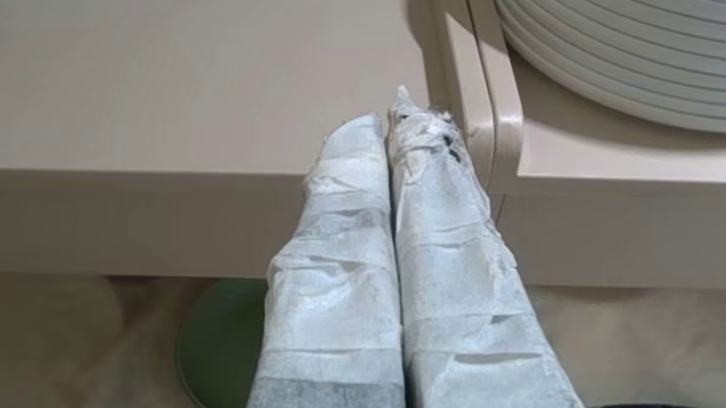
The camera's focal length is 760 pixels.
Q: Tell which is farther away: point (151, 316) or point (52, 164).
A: Looks like point (151, 316).
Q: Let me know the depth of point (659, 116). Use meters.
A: Roughly 0.387 meters.
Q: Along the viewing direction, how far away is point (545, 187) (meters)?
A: Close to 0.378 meters.
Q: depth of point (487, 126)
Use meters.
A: Point (487, 126) sits about 0.372 meters away.
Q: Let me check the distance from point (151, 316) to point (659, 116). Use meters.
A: The distance is about 0.571 meters.
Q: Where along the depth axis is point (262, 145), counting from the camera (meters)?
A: Close to 0.388 meters.
